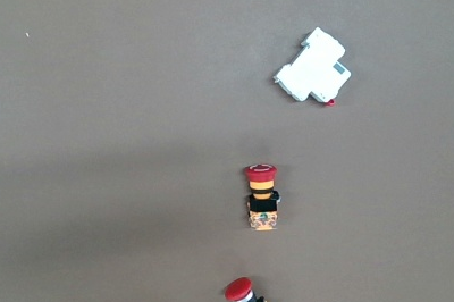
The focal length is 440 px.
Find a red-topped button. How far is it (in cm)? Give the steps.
Pixel: (238, 290)
Endpoints: (228, 300), (248, 279)
Size in pixels = sqrt((248 - 228)^2 + (300 - 279)^2) = 29 px
Actual size ≈ 3.5 cm
Distance = focal length * actual size / size in pixels = 440 * 3.5 / 29 = 53.1 cm
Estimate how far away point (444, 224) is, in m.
0.564
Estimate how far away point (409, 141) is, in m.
0.549
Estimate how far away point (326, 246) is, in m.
0.569
